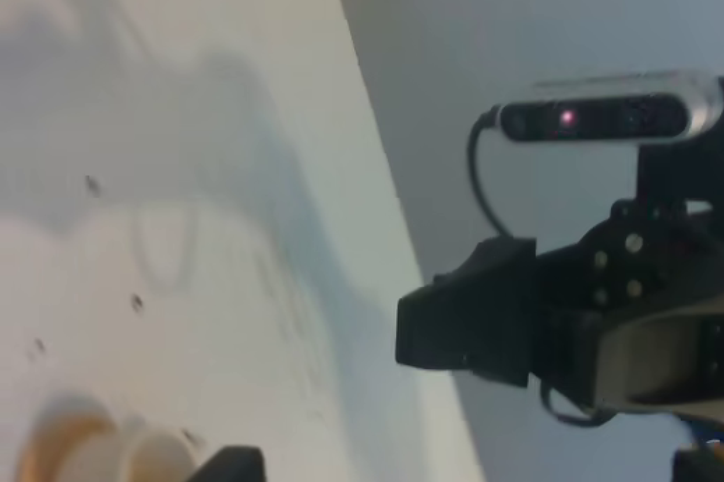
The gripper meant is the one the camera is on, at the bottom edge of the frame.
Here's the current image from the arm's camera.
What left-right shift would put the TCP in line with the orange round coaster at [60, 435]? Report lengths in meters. Left by 0.174 m.
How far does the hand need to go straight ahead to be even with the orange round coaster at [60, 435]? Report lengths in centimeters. 21.4 cm.
